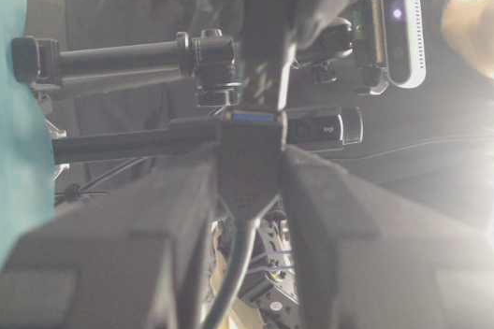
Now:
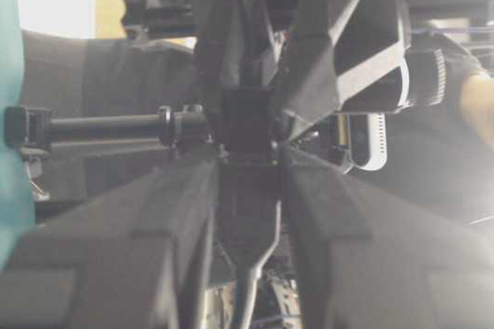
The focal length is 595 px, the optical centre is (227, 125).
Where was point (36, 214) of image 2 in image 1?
[54, 153]
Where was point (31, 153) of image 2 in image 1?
[41, 89]
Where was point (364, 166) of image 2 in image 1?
[402, 84]
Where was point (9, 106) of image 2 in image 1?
[16, 37]
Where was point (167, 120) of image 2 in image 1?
[186, 46]
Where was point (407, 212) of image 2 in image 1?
on the gripper
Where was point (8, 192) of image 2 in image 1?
[24, 130]
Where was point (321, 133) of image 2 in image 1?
[355, 50]
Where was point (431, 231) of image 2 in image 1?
on the gripper
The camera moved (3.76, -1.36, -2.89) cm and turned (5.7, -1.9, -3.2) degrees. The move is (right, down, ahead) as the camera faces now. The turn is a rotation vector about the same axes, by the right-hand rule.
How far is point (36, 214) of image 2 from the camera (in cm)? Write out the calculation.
In image 1: (54, 153)
Lens distortion: small
With the camera's turn undone = (54, 153) rotated by (-5.7, 1.9, 3.2) degrees = (71, 203)
Shift in x = 71 − 36 = 35 px
Pixels from centre = 71 − 227 = -156 px
Depth = (focal length × move right − pixels from centre × move ahead) ÷ shift = (595 × 3.76 − (-156) × (-2.89)) ÷ 35 = (2237.2 − 450.84) ÷ 35 = 1786.36 ÷ 35 = 51.0 cm
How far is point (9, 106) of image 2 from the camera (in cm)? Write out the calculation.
In image 1: (16, 37)
Lens distortion: small
With the camera's turn undone = (16, 37) rotated by (-5.7, 1.9, 3.2) degrees = (44, 87)
Shift in x = 44 − 9 = 35 px
Pixels from centre = 44 − 227 = -183 px
Depth = (focal length × move right − pixels from centre × move ahead) ÷ shift = (595 × 3.76 − (-183) × (-2.89)) ÷ 35 = (2237.2 − 528.87) ÷ 35 = 1708.33 ÷ 35 = 48.8 cm
